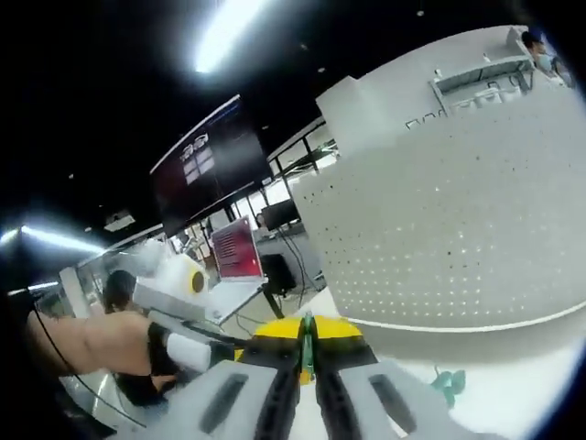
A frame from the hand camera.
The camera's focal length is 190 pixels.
Prompt: Depth reading at the spot at (293, 241)? Give it in cm. Leave out the unit.
Response: 256.7

Prompt: Can you estimate how far the spot at (423, 320) is from the spot at (351, 302)? Give it in cm. Leave out the unit.
Response: 18.1

Prompt: Which of these two is further from the camera: the spot at (351, 302), the spot at (423, 320)?
Response: spot at (351, 302)

Prompt: Given the spot at (445, 324) and the spot at (239, 235), return the one closer to the camera.
Response: spot at (445, 324)

